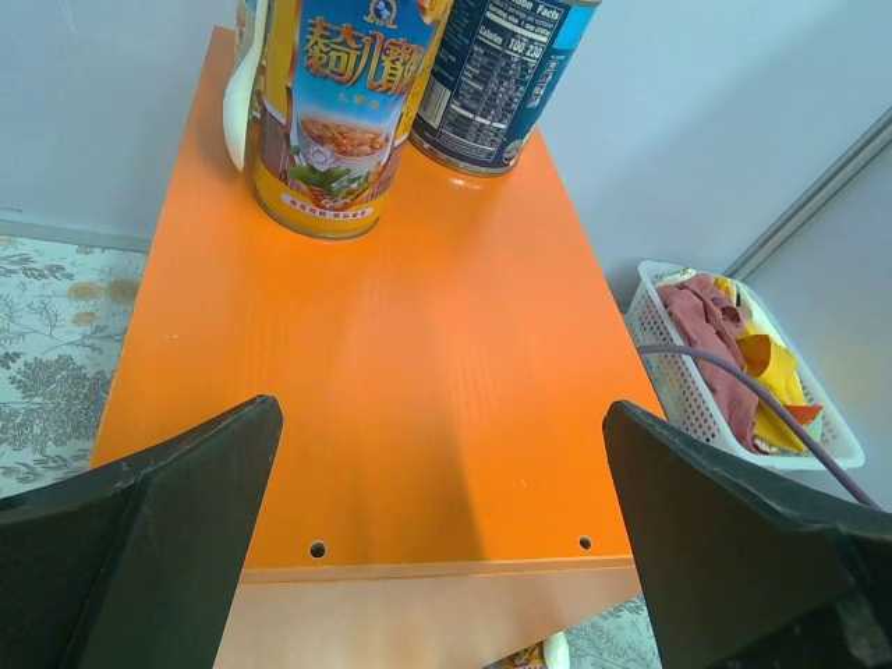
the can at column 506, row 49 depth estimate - 280 mm
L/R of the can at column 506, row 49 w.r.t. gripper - right
